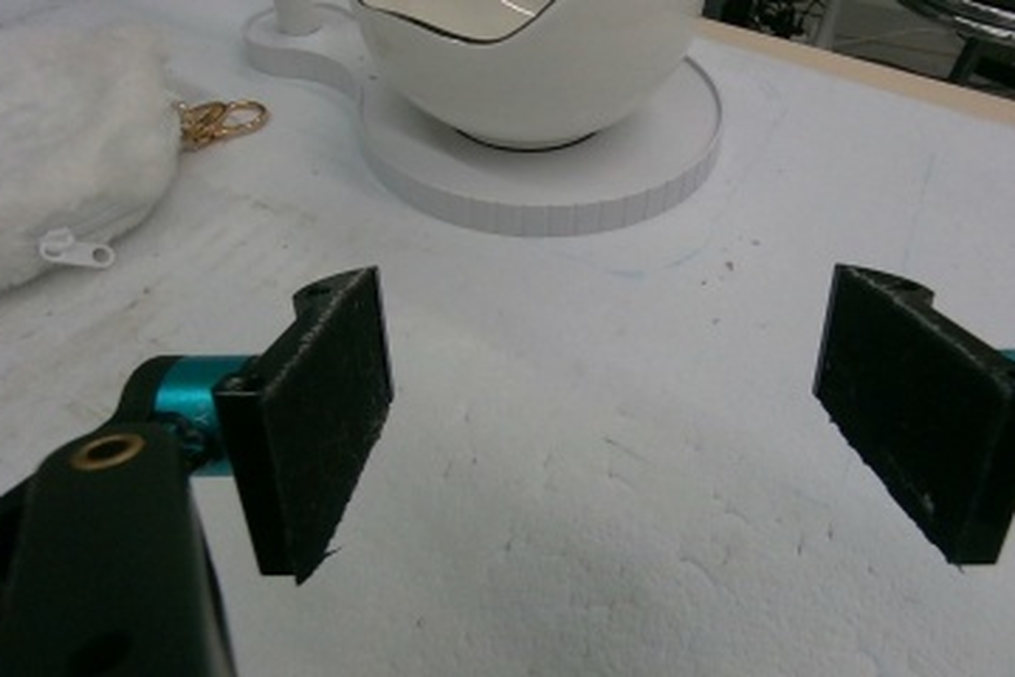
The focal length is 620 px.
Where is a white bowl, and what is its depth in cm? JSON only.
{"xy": [528, 71], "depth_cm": 20.2}
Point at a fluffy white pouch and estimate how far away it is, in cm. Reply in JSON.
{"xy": [69, 117], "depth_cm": 22.7}
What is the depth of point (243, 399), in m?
0.070
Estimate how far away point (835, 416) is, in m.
0.103
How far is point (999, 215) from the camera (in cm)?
25.5
